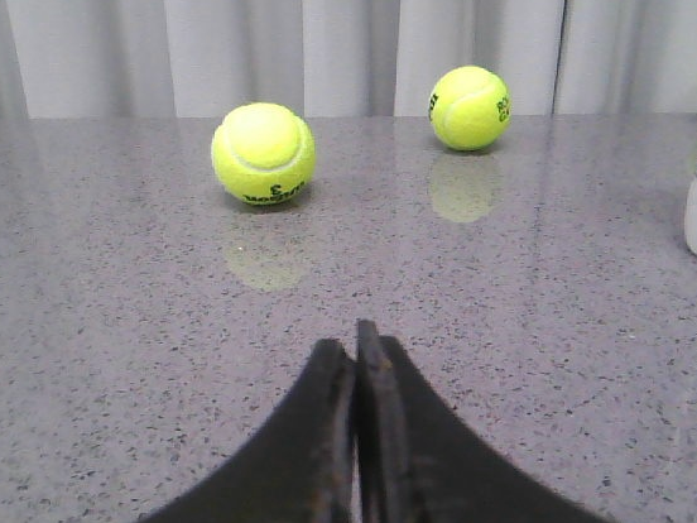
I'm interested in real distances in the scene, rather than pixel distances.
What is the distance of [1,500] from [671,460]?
0.717 feet

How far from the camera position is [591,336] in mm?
274

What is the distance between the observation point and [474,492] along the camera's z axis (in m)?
0.070

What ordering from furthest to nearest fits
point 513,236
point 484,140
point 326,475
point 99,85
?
point 99,85
point 484,140
point 513,236
point 326,475

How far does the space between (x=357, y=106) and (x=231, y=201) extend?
0.852 feet

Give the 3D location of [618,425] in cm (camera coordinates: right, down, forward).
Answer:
(9.7, 5.8, 22.5)

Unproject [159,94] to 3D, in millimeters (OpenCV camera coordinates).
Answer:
(-199, -177, 652)

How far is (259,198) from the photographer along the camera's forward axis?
407mm

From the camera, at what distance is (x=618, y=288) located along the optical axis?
312mm

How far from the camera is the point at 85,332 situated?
0.950 feet

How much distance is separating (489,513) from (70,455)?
0.196 m

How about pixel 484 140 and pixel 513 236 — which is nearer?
pixel 513 236

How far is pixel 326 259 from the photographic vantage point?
13.79 inches

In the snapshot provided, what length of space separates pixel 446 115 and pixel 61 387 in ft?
1.169

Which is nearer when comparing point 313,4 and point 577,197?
point 577,197

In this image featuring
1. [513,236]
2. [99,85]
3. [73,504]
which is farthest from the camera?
[99,85]

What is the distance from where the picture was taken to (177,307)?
1.011 ft

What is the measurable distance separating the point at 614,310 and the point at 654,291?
31mm

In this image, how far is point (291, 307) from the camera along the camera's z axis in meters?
0.304

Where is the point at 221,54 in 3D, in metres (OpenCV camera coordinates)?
(-0.129, -0.210, 0.625)

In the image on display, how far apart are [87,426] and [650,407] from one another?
209mm

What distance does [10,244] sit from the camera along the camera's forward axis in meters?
0.381

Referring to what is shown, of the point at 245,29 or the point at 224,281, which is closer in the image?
the point at 224,281
